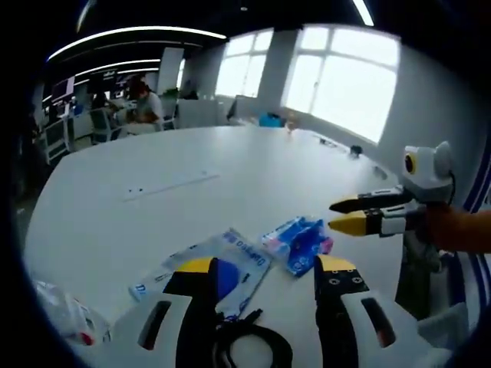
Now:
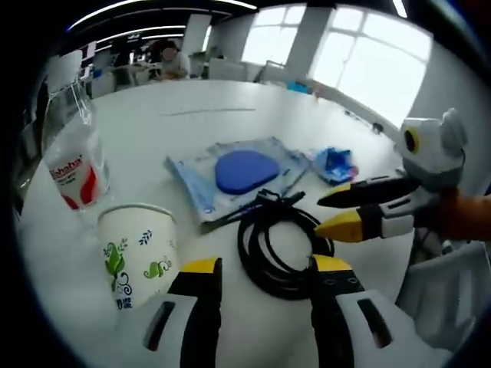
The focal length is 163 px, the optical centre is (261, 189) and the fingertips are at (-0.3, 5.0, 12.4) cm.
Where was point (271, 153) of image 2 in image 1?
[228, 255]
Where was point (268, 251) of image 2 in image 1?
[232, 366]
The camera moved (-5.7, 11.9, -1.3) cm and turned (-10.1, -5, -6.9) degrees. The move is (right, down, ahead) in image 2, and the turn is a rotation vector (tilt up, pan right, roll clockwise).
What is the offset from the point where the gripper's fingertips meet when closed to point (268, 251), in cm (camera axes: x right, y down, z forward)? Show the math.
In image 1: (232, 366)
Lens distortion: too large to triangulate
Depth by eye ≈ 15.2 cm
Right of the camera ≈ 0.7 cm
Down from the camera ≈ 6.0 cm
From the fingertips = (right, down, depth) - fingertips = (0.7, 6.0, 15.2) - (-0.3, 5.0, 12.4) = (1.0, 1.0, 2.8) cm
Between the fingers? no
